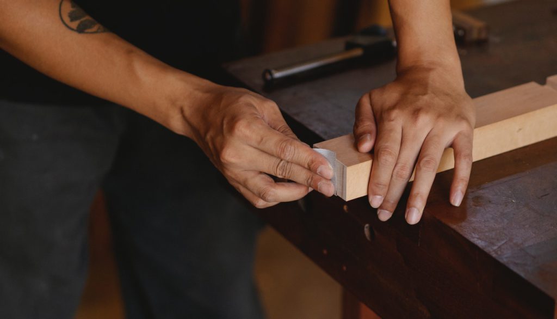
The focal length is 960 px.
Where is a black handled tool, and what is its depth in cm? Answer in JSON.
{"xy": [348, 53], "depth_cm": 126.2}
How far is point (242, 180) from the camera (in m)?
1.003
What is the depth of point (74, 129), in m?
1.339
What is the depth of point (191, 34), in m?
1.379
